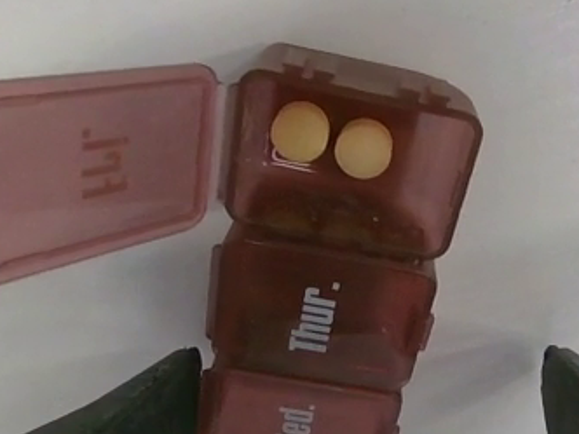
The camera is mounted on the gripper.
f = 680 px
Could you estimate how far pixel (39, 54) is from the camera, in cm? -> 13.1
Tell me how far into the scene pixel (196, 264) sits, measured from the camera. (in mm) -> 147
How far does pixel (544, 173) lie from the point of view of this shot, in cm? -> 12.7
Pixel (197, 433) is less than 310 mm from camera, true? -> Yes
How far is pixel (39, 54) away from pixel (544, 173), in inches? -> 3.7
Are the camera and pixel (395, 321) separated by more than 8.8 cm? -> Yes
